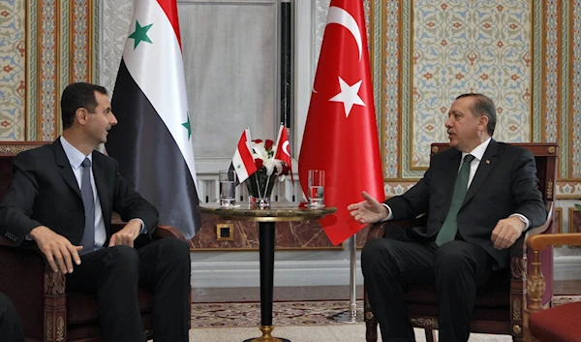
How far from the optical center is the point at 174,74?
447 centimetres

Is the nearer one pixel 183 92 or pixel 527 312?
pixel 527 312

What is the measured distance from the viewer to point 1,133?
5410 mm

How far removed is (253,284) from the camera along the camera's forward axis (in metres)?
5.62

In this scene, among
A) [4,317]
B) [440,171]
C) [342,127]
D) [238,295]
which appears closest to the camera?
[4,317]

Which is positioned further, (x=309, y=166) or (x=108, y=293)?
(x=309, y=166)

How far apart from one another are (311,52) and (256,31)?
0.48m

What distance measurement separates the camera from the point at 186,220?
14.5 feet

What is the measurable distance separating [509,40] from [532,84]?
393 millimetres

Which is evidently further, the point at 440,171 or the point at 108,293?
the point at 440,171

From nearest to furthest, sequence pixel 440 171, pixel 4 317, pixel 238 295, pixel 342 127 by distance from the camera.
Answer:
pixel 4 317, pixel 440 171, pixel 342 127, pixel 238 295

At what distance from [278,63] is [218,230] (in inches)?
53.2

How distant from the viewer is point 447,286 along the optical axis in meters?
2.92

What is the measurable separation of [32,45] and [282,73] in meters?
1.85

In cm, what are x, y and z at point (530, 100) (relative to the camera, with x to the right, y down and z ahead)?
(189, -56, 587)

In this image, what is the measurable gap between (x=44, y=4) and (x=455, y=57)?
312 cm

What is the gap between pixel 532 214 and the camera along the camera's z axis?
3062mm

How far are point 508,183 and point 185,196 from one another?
6.42 ft

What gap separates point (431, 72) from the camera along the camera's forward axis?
18.9 feet

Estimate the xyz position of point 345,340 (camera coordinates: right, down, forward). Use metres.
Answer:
(0.28, 0.88, 3.87)

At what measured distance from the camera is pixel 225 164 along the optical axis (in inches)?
222

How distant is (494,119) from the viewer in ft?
11.5

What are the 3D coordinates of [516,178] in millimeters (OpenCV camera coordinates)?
(988, 34, 3254)
